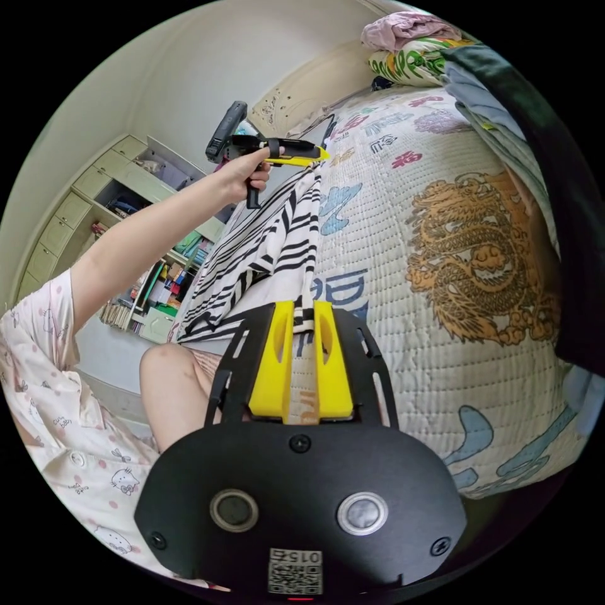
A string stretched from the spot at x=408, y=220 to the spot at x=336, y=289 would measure 10.5 centimetres.
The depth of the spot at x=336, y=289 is 18.2 centimetres.
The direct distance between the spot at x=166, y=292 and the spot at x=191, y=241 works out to 88.3 centimetres.
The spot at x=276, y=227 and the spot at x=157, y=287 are 284.0 centimetres apart.
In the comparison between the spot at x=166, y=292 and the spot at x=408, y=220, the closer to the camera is the spot at x=408, y=220.
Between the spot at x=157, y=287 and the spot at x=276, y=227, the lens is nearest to the spot at x=276, y=227.
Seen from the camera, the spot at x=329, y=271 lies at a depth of 20.0 centimetres.
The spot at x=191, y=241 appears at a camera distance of 233.8 centimetres.
